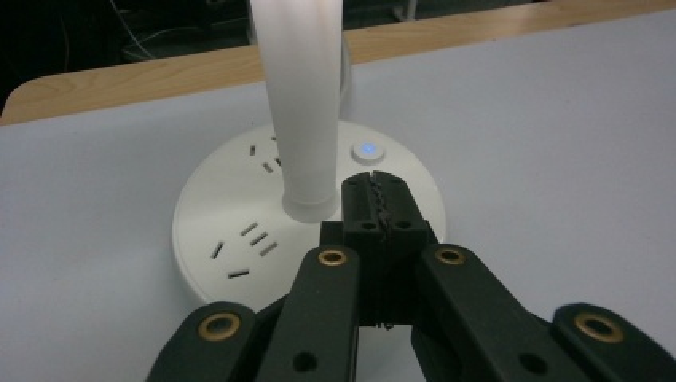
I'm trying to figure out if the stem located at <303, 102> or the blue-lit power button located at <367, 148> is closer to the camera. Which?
stem

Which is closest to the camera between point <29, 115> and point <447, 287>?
point <447, 287>

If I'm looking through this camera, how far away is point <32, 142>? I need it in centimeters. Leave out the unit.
21.2

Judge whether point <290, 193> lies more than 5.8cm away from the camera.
Yes.

